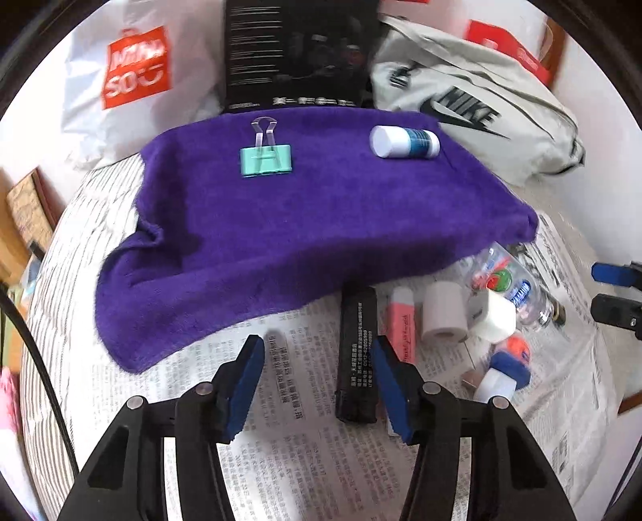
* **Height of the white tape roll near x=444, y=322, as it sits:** 0.027 metres.
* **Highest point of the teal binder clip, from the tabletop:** 0.042 metres.
